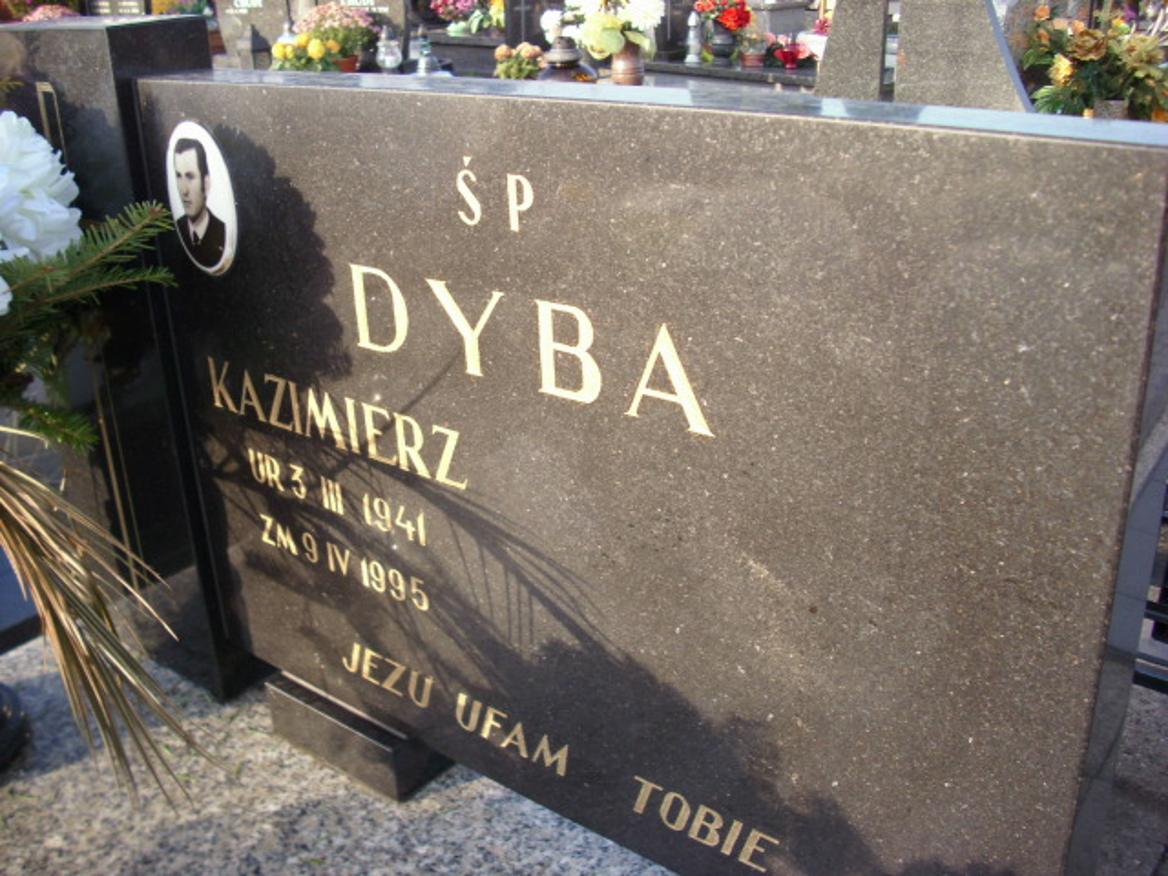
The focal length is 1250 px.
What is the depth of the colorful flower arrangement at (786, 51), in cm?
490.0
